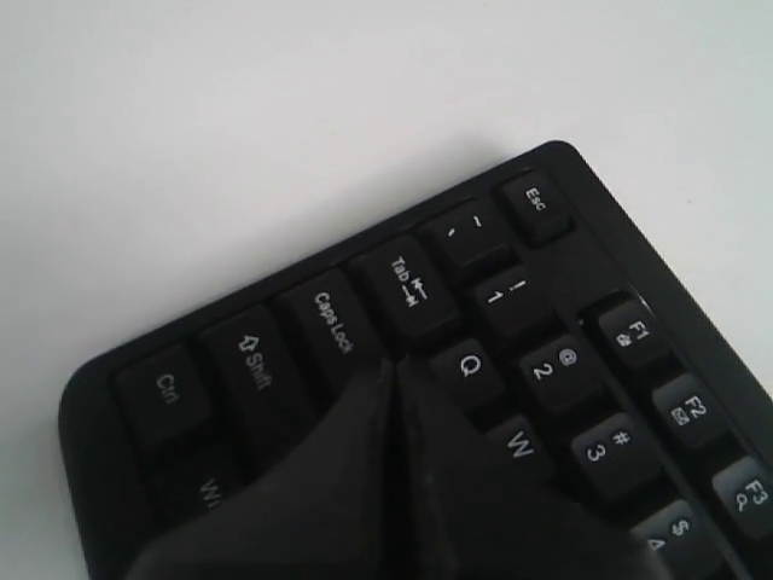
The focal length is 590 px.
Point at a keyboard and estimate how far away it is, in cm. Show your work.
Pixel: (516, 280)
Endpoints: (91, 360), (739, 360)
Span in pixels = 739 − 91 = 648 px
Real span ≈ 14.3 cm
Depth = focal length × real span ÷ span in pixels = 590 × 14.3 ÷ 648 = 13.0 cm
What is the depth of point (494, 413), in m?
0.13
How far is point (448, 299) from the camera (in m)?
0.14
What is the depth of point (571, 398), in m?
0.13
